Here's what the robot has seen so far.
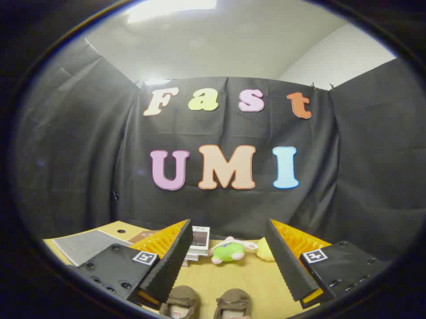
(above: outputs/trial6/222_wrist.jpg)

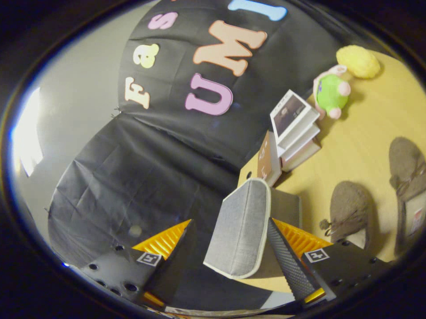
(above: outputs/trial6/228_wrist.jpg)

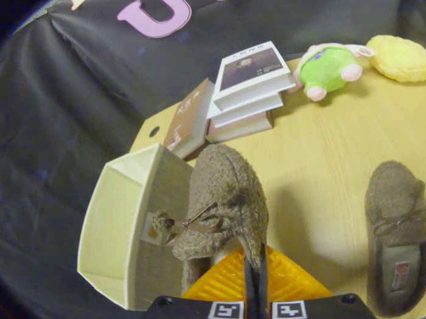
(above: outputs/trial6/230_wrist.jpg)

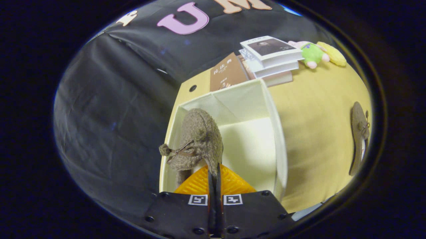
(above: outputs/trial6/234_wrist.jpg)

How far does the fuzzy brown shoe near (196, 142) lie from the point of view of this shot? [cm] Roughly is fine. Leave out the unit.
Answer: 13
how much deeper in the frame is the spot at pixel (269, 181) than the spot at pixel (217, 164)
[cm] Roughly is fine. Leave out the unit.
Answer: 8
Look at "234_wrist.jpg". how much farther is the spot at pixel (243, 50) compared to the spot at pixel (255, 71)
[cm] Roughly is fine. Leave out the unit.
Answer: 11
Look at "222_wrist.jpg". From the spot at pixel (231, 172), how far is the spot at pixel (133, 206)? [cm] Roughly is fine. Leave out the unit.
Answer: 84
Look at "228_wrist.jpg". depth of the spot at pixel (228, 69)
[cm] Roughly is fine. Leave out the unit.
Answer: 67
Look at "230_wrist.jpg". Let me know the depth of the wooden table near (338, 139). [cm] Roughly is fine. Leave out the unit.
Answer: 30
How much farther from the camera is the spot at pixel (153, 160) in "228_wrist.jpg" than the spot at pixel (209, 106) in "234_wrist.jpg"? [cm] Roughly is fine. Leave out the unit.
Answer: 84
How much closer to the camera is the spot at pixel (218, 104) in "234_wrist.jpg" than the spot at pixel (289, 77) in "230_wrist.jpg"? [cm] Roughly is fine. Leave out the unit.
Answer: 10
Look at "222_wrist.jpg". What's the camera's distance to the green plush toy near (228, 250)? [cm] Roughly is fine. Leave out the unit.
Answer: 46
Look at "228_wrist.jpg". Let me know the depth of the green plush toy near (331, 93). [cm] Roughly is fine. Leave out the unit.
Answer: 26
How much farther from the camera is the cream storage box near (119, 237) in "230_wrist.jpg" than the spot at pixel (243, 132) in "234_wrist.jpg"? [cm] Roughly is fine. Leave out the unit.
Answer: 7
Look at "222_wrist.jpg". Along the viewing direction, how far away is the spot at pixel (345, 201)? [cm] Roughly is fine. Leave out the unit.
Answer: 63
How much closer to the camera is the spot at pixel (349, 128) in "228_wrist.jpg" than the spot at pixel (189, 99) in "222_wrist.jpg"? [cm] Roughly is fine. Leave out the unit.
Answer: 89
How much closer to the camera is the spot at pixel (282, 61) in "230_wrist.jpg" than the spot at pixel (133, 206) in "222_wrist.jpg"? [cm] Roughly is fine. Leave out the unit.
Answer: 62
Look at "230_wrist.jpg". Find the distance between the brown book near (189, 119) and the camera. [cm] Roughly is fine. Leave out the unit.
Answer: 50
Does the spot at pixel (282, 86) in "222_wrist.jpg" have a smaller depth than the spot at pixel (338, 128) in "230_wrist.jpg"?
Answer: No
